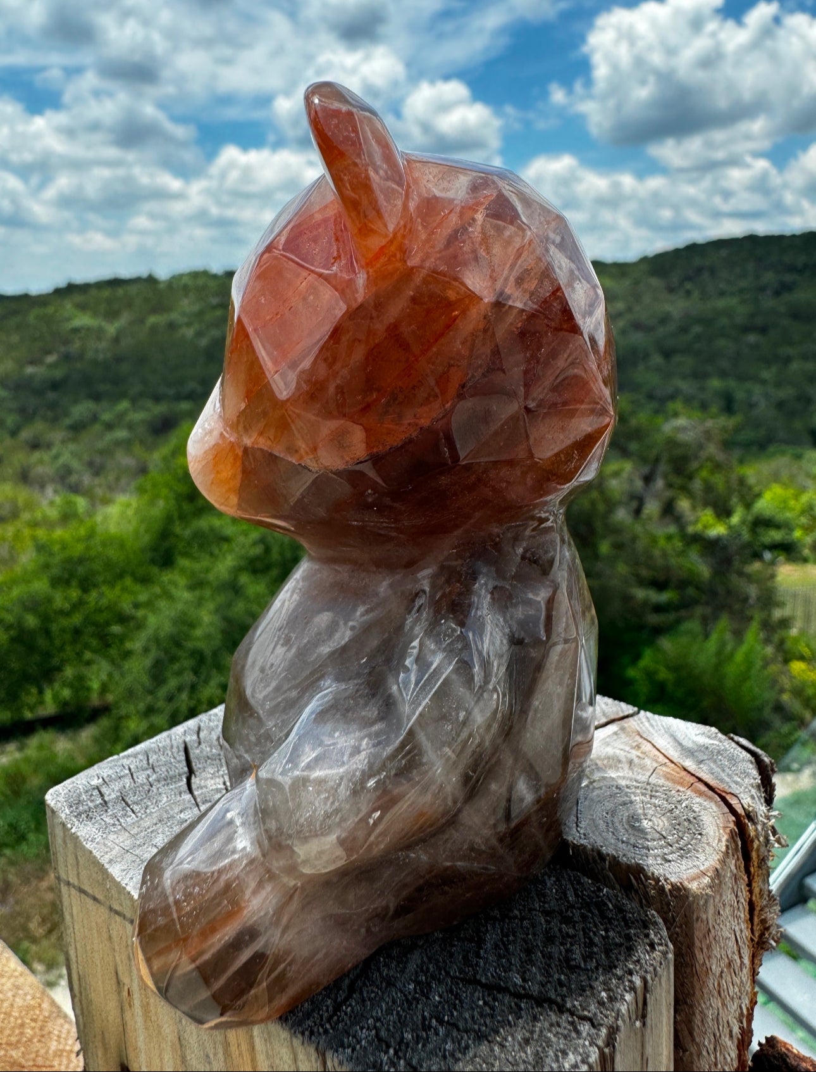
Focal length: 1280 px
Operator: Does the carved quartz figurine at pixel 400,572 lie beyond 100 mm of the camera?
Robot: yes
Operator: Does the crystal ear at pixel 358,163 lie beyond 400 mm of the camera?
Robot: no
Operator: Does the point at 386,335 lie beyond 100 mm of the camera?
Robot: yes
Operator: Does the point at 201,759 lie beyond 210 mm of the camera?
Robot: yes
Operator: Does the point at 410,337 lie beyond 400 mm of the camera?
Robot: no
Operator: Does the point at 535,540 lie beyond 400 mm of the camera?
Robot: no
